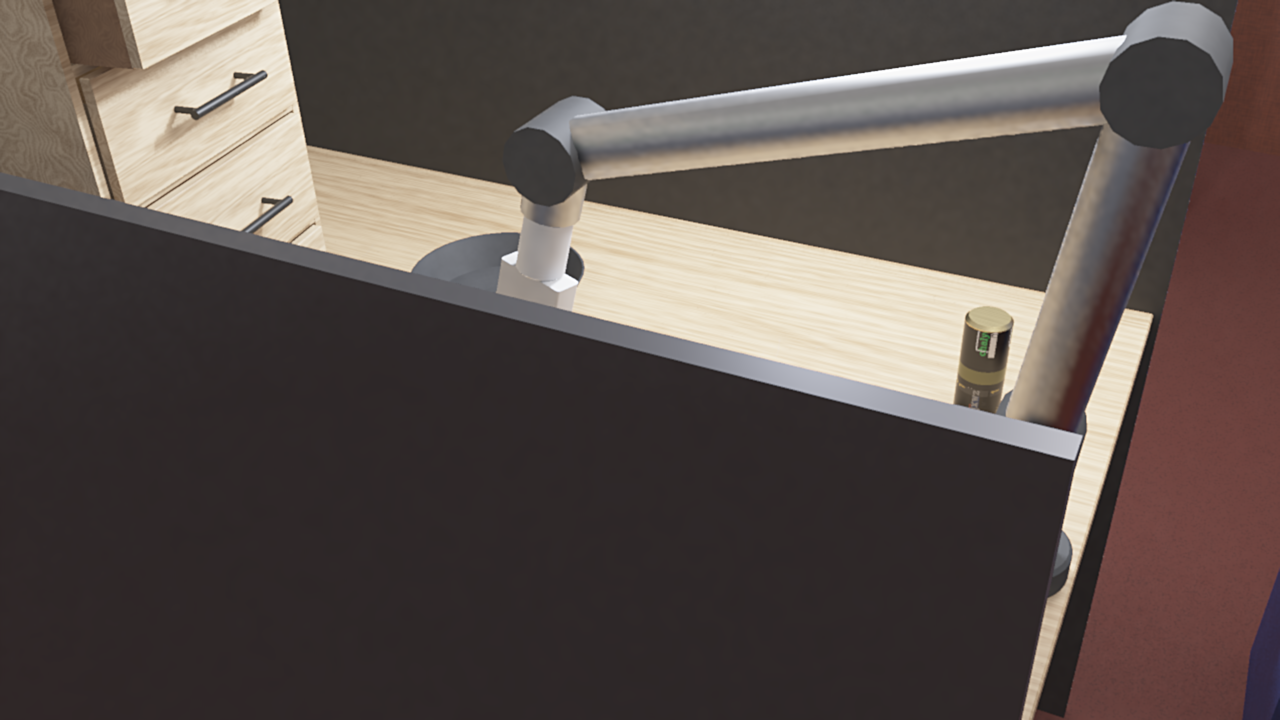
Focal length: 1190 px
Taking the can at <983, 358> as the closer one, how much farther is the spot at <648, 315> (cm)?
=> by 29 cm
Which one is more distant from the lens: the spot at <182, 695> or the spot at <476, 249>?
=> The spot at <476, 249> is the more distant one.
Which is at a greater distance from the camera, the spot at <959, 314> or the spot at <1085, 368>?
=> The spot at <959, 314>.
